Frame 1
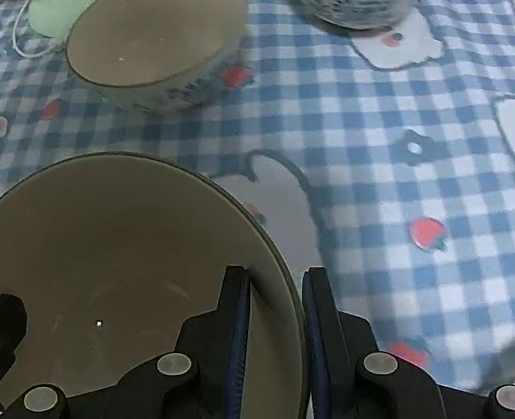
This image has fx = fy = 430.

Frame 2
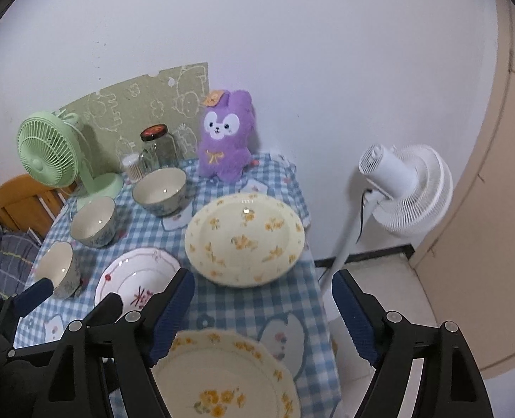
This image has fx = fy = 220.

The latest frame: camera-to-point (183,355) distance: 23.4 cm
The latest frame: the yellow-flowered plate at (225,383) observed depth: 21.3 cm
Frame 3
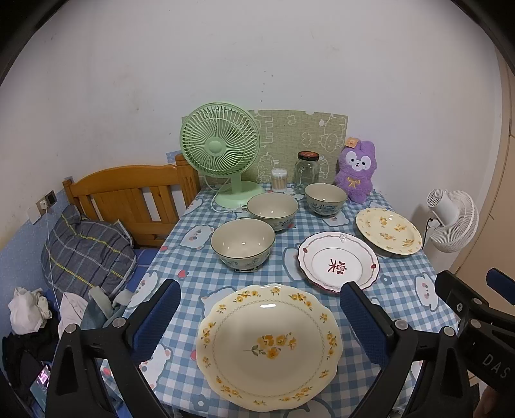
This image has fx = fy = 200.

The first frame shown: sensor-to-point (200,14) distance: 29.3 cm
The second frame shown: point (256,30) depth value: 38.0 cm
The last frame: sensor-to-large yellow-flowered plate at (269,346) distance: 26.4 cm
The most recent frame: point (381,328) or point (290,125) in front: point (381,328)
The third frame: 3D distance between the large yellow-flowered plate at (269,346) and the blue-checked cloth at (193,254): 27.4 cm
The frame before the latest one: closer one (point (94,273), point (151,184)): point (94,273)
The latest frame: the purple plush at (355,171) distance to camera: 57.7 cm
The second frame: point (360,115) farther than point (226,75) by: 9.0 cm
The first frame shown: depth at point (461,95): 29.1 cm
